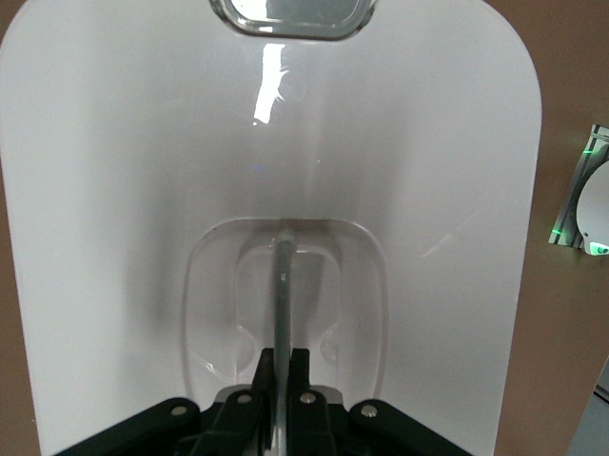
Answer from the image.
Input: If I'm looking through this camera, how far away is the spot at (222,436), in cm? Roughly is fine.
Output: 9
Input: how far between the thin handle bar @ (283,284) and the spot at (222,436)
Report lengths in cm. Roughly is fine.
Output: 8
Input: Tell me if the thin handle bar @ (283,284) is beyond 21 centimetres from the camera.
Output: no
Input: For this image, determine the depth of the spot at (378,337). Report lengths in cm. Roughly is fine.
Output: 20
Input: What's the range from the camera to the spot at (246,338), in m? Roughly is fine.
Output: 0.19
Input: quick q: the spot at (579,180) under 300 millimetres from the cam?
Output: no
